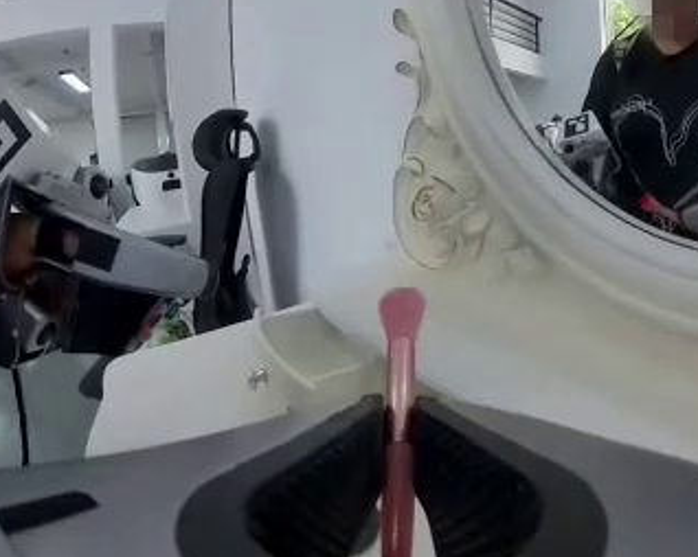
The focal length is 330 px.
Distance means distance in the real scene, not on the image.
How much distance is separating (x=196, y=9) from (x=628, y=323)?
5.640ft

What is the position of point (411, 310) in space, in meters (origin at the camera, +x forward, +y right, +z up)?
(0.134, 0.025, -0.013)

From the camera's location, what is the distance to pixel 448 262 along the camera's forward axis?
1.183 ft

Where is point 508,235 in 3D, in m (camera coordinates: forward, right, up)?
(0.285, 0.149, 0.039)

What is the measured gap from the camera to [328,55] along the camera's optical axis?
1.868 feet

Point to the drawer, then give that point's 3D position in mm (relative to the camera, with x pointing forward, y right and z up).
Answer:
(290, 343), at (418, -73, -81)

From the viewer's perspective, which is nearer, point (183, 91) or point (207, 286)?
point (207, 286)

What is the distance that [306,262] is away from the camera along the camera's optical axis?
0.906 meters

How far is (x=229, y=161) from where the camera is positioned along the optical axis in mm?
833

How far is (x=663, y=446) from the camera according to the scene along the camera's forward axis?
141mm

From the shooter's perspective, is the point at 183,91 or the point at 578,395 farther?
the point at 183,91

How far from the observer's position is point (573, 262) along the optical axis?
220mm

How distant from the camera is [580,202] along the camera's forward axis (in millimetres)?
212

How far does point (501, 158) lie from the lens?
251 millimetres

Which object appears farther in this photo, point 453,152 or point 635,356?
point 453,152

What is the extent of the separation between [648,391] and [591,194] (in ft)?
0.535

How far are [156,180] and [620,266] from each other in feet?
9.242

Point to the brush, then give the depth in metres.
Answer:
(396, 439), 0.111 metres

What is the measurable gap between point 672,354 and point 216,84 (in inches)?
63.98
